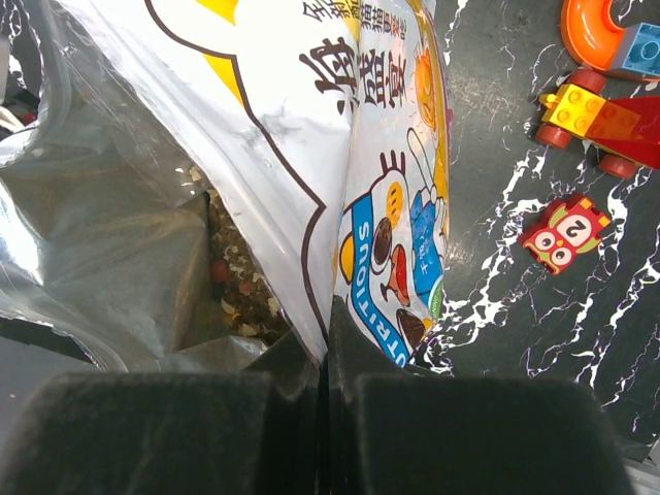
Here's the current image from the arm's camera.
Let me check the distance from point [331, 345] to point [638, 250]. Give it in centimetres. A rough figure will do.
~42 cm

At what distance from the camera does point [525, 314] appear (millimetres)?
~424 mm

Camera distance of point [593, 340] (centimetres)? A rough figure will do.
~43 cm

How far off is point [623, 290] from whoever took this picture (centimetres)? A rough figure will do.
~40 cm

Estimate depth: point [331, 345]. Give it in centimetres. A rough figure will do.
~10 cm

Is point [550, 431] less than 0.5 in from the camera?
No

